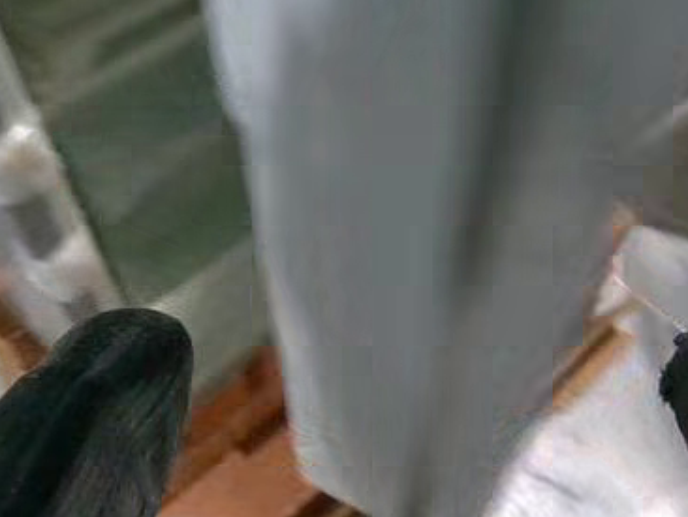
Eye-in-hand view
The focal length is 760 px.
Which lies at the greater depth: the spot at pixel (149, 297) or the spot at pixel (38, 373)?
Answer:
The spot at pixel (149, 297).
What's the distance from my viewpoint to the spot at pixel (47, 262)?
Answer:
412 mm.
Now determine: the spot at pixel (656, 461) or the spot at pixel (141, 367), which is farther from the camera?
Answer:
The spot at pixel (656, 461).
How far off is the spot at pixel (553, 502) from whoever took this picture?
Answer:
757 mm.
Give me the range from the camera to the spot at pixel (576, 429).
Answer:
798 mm.
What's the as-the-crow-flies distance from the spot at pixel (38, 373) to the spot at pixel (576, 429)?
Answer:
791 mm.
